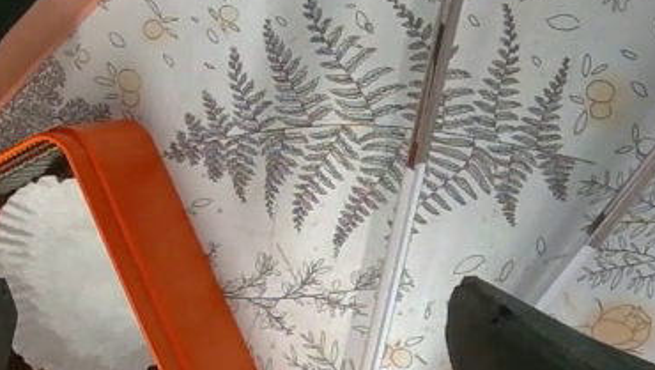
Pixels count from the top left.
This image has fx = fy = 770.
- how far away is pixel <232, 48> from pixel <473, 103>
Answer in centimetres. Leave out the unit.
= 9.6
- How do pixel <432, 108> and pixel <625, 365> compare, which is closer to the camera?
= pixel <625, 365>
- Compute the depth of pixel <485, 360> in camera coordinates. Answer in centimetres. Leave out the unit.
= 13.0
